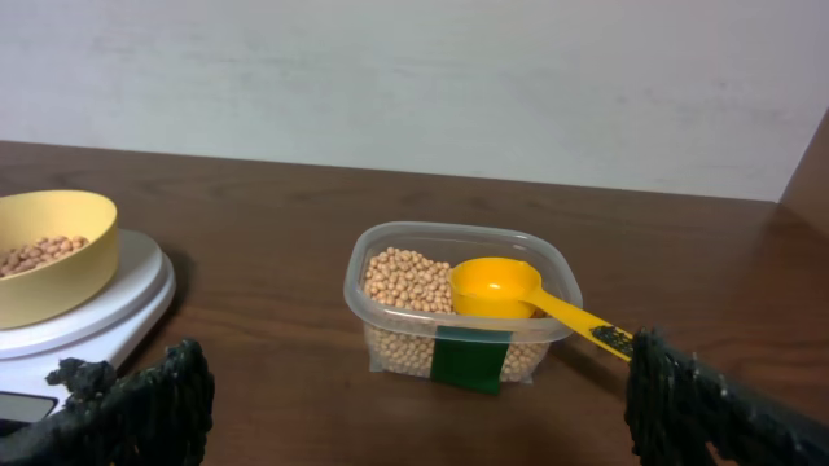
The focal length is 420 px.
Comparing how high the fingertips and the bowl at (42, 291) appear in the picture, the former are lower.
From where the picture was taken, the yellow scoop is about 302 mm away.
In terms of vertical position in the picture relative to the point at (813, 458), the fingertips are further up.
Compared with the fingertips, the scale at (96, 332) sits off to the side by 215 mm left.
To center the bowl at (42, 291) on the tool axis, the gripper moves 224 mm left and 67 mm down.
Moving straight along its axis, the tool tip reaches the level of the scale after 156 mm.
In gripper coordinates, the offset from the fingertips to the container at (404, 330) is 4 mm left, 91 mm down and 137 mm forward.
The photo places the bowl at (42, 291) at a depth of 252 mm.
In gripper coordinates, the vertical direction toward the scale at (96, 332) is down.
